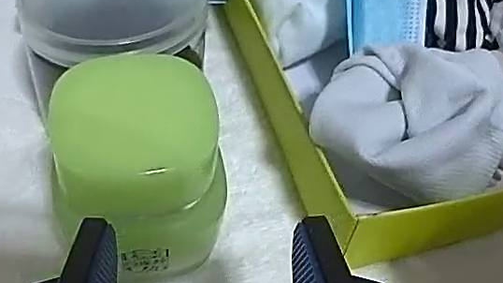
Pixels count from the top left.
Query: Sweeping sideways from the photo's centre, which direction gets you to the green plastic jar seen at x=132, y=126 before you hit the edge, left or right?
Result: left
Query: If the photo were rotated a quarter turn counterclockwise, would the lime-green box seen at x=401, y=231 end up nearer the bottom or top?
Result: top
